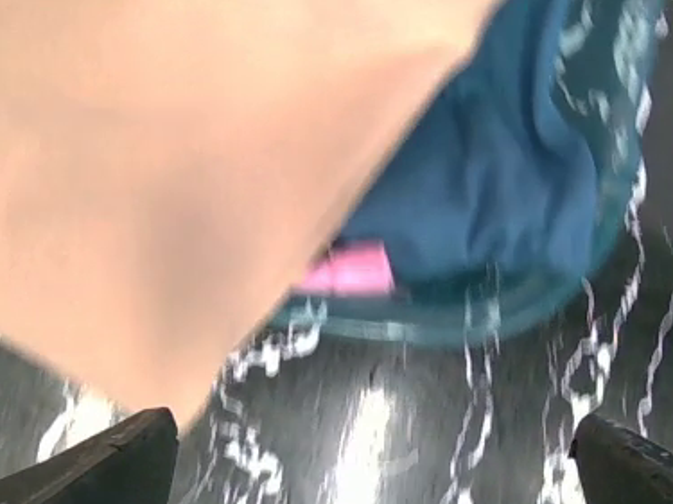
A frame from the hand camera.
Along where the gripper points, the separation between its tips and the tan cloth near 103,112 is 9 centimeters.
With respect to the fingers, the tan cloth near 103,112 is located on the left.
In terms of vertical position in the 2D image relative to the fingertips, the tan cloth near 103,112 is further up.
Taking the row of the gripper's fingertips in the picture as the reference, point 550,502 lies below it.
